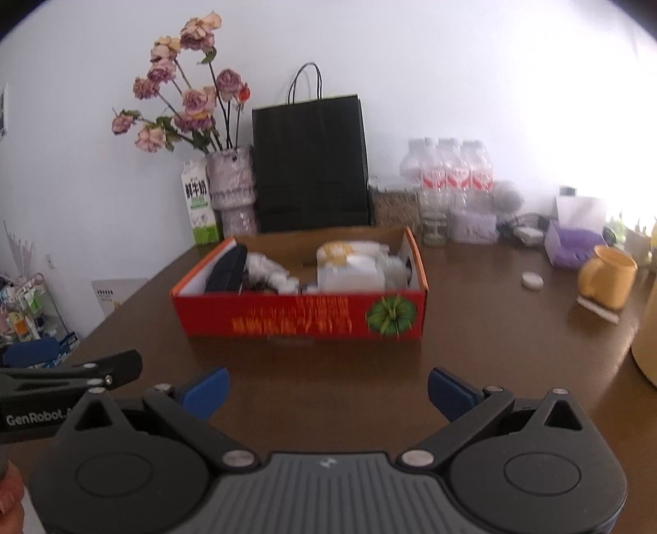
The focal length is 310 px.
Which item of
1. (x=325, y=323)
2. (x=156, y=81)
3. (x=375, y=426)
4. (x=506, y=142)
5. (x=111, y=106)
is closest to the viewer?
(x=375, y=426)

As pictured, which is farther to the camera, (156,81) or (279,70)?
(279,70)

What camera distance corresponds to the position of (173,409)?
7.2 cm

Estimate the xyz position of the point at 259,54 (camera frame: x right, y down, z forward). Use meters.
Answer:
(-0.183, -0.633, 0.596)

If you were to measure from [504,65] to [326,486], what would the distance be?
34.65 inches

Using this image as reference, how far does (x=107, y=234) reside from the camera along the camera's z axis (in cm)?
96.9

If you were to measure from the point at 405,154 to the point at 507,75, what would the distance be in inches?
14.53

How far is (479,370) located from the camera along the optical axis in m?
0.304

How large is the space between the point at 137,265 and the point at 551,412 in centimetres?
125.2

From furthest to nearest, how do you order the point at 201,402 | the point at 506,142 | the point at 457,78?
the point at 506,142
the point at 457,78
the point at 201,402

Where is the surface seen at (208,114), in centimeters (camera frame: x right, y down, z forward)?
(-26.1, -39.3, 53.5)

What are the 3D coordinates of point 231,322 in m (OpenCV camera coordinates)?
(-0.127, 0.033, 0.382)

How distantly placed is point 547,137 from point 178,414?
35.87 inches

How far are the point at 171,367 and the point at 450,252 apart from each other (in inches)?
21.44

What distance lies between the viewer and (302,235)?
1.804ft

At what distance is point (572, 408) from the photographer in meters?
0.064

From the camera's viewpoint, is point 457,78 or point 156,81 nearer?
point 156,81

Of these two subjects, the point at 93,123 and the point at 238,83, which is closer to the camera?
the point at 238,83

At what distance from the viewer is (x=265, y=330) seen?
1.247ft

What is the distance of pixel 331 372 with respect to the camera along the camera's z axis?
331mm

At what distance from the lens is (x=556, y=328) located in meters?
0.342

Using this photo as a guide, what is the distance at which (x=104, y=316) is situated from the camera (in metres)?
1.208

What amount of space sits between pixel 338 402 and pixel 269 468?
25.1cm
